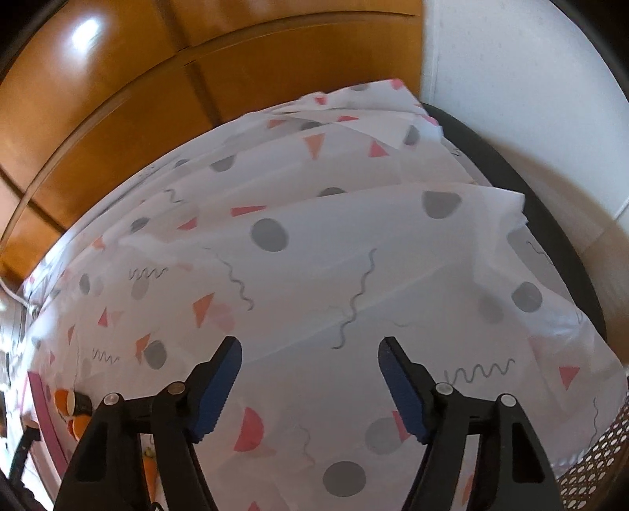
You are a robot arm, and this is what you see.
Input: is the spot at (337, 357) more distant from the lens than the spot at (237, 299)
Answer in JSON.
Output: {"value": false}
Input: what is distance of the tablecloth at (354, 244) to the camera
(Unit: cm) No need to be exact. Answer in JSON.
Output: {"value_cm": 18}
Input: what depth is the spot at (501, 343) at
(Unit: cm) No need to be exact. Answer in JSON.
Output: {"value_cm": 14}
